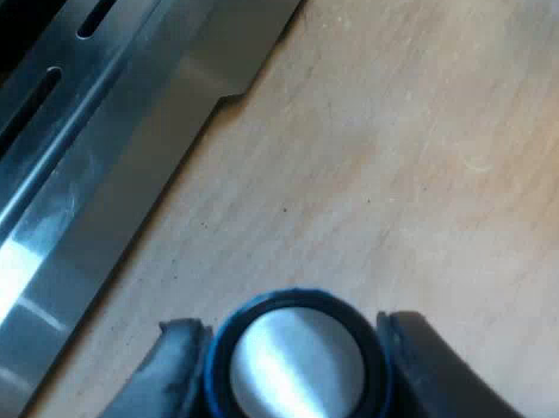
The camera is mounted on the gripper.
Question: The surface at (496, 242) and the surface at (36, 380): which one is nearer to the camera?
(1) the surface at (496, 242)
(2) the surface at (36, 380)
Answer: 2

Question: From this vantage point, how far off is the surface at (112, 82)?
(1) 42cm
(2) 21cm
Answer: 2

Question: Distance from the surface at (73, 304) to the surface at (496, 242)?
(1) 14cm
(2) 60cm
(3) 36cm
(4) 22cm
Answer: 1

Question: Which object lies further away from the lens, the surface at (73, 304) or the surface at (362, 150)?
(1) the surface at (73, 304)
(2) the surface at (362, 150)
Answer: 2

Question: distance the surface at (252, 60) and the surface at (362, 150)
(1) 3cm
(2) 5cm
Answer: 2

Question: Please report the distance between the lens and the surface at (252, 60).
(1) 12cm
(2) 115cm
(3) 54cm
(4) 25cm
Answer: 4

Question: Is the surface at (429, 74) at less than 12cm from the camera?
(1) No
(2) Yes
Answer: 1

